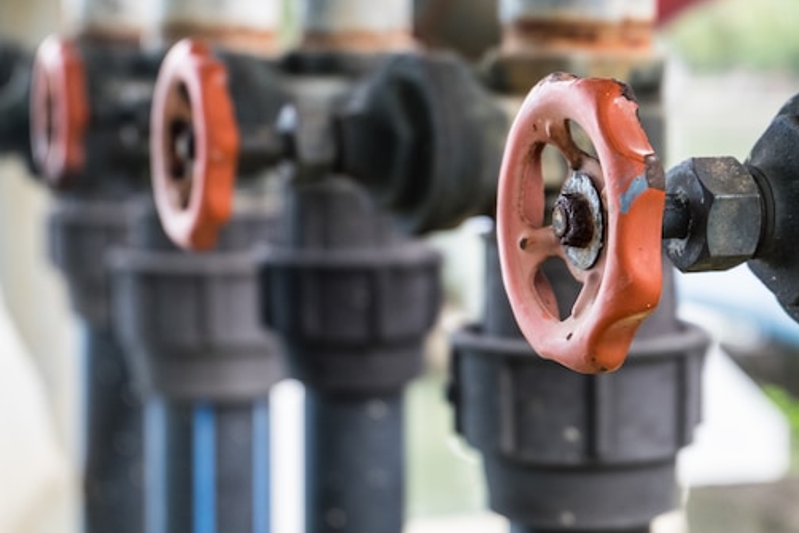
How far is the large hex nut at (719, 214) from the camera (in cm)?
65.9
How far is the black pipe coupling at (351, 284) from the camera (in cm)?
99.3
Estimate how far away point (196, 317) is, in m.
1.085
